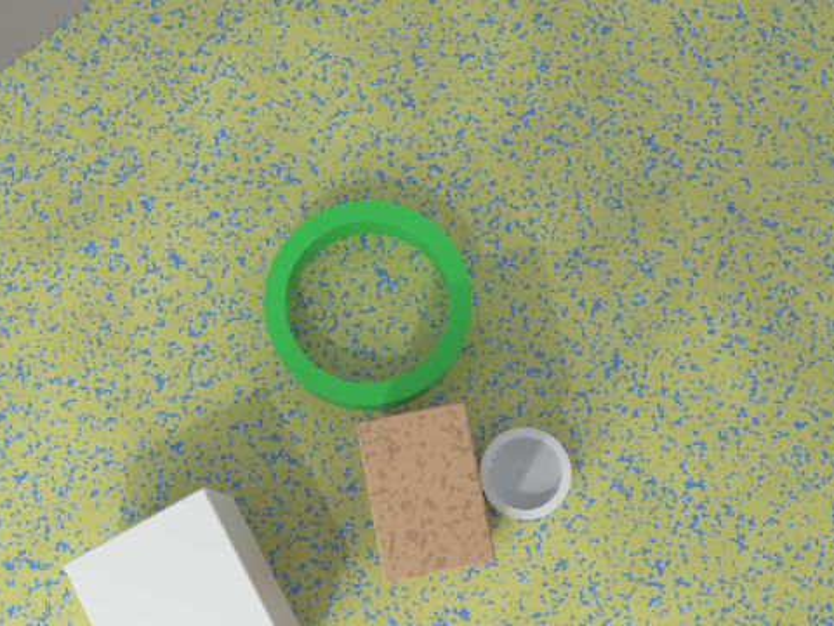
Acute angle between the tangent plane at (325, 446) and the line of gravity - 90 deg
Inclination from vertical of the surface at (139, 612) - 90 deg
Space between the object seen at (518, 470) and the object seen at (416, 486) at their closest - 0.6 centimeters
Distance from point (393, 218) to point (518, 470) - 13.0 centimeters
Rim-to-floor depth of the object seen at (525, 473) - 1.4 centimeters
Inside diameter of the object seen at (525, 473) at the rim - 3.3 centimeters
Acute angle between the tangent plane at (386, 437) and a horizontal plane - 0 deg
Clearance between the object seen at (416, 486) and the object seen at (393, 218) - 1.7 centimeters
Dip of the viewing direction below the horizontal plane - 79 deg
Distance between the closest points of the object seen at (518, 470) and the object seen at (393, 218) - 3.7 centimeters
